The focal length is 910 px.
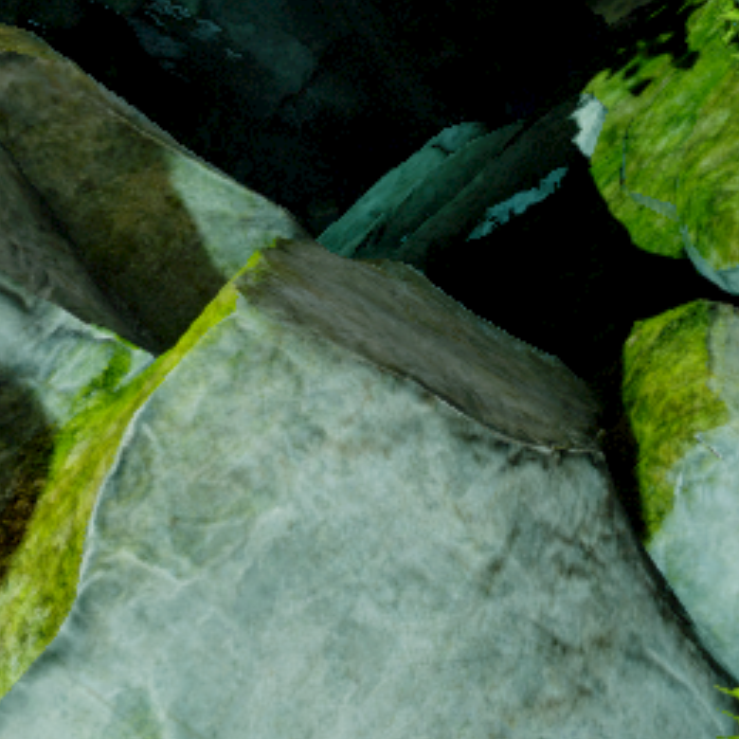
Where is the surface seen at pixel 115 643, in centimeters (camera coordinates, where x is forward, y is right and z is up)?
(215, -56, -62)

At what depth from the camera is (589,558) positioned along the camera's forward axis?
2.97 m

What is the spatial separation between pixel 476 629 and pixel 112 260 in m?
2.02

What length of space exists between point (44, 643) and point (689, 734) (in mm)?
2132

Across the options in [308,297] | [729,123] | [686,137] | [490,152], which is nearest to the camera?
[308,297]

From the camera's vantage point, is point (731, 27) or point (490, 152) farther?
point (490, 152)

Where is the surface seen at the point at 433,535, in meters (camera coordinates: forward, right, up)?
(2.56, 0.19, -0.46)

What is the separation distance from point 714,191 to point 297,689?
5448 mm

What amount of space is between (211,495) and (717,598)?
209 centimetres

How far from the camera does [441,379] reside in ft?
9.43

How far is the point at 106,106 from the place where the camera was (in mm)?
3936

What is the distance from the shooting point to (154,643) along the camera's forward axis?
218 cm

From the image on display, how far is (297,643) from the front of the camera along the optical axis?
2.32m

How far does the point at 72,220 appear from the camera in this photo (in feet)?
12.0

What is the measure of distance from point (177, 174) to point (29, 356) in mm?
1303

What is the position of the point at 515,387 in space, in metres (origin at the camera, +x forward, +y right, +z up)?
(3.56, 0.59, -0.07)

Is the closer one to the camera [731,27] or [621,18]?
[731,27]

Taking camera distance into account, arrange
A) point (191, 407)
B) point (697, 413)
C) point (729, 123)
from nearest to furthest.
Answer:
point (191, 407) → point (697, 413) → point (729, 123)

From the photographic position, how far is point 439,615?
8.27 ft

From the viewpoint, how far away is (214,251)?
3.72m

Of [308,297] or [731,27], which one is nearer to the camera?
[308,297]

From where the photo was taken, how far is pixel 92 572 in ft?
7.11

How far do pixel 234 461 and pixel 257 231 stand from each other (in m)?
1.68
